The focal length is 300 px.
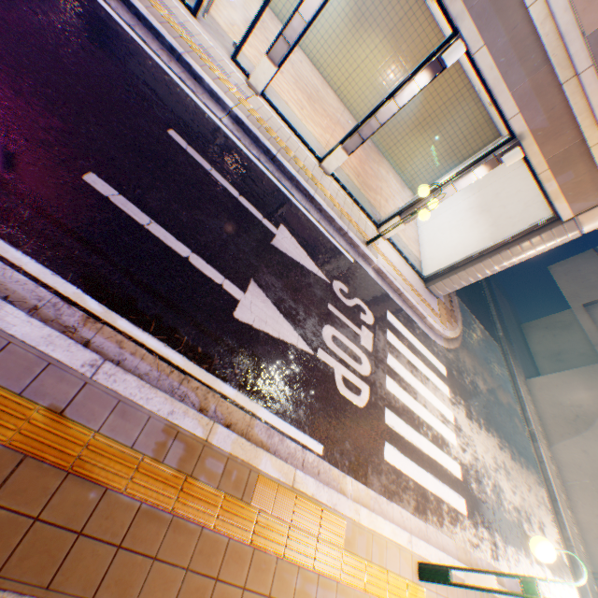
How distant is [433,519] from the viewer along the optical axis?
19.6ft

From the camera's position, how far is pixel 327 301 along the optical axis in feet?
21.9

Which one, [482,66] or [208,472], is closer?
[208,472]

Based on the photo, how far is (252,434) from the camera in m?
4.05

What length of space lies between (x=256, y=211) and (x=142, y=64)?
11.3 feet

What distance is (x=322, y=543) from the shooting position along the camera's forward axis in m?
3.86

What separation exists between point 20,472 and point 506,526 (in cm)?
1077

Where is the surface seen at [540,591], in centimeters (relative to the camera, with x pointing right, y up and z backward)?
(305, -370, -378)

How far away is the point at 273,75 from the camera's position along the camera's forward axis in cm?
783

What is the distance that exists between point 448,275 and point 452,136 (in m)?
7.86

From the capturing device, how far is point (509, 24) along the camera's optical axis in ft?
20.5

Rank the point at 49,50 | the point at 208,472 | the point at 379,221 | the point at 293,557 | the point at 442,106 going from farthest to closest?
the point at 442,106, the point at 379,221, the point at 49,50, the point at 293,557, the point at 208,472

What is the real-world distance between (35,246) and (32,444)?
6.72ft

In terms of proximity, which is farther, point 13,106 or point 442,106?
point 442,106

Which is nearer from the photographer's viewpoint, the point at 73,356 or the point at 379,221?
the point at 73,356

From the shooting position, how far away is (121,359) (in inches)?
132

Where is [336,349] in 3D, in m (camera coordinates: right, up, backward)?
(0.78, -1.05, -6.17)

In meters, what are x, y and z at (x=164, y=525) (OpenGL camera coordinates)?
(-1.26, -2.14, -2.82)

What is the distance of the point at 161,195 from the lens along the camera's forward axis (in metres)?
4.71

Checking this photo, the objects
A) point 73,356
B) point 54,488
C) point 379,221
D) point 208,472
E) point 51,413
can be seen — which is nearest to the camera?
point 54,488

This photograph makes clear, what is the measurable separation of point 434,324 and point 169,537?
372 inches

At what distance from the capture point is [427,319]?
9.97 metres

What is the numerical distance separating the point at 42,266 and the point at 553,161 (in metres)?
10.8
